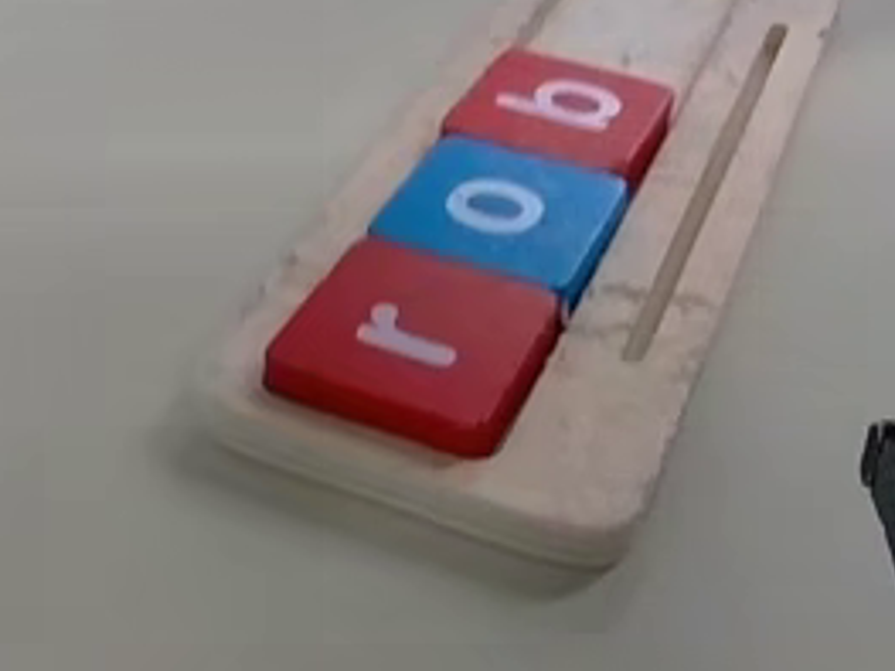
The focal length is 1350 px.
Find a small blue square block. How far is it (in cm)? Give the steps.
Location: (495, 209)
Edges: (413, 178), (603, 244)
Size in pixels = sqrt((603 - 413)^2 + (244 - 178)^2) = 201 px
Real size: about 3.2 cm
Depth = focal length * real size / size in pixels = 1350 * 3.2 / 201 = 21.5 cm
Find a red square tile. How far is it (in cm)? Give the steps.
Location: (410, 345)
Edges: (300, 305), (533, 383)
Size in pixels = sqrt((533 - 300)^2 + (383 - 305)^2) = 246 px
Real size: about 3.3 cm
Depth = focal length * real size / size in pixels = 1350 * 3.3 / 246 = 18.1 cm
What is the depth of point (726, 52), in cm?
25.5
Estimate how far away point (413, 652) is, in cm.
16.6
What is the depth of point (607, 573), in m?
0.177
